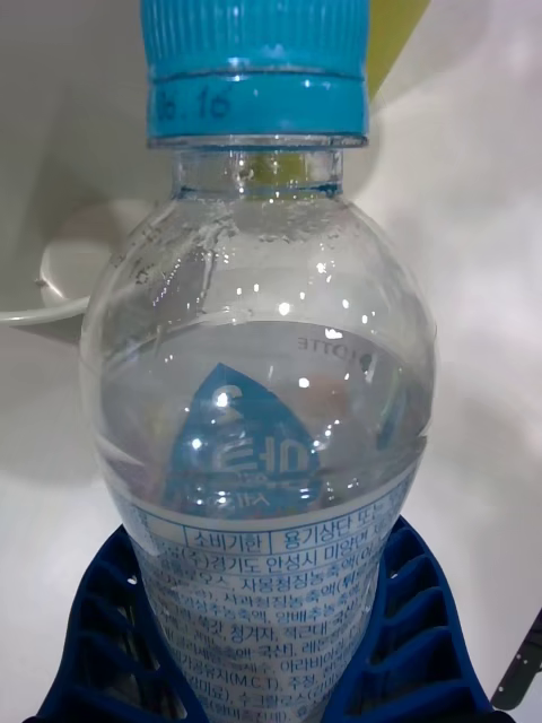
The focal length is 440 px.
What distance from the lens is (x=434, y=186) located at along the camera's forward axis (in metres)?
0.470

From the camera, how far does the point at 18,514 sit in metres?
0.378

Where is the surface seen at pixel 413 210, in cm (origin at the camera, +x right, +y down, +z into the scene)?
(15.1, -16.1, 46.4)

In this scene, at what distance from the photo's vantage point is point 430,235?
461 mm

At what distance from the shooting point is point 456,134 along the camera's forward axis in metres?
0.484

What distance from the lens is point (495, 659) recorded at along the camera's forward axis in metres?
0.402

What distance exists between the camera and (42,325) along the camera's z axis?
40.5cm

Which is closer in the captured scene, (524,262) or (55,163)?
(55,163)

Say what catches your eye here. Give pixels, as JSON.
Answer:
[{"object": "bottle", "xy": [260, 373]}]

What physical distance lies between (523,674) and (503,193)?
0.477 m

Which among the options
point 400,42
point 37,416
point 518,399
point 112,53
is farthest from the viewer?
point 518,399

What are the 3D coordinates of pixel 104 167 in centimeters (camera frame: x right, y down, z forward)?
(-14.1, -16.8, 37.7)

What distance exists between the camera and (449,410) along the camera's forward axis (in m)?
0.434

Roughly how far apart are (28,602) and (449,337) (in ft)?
1.484

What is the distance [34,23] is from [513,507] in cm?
53.0

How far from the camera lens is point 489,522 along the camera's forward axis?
42.1 cm

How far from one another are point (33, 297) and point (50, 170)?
0.112m

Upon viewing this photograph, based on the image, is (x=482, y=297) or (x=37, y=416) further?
(x=482, y=297)
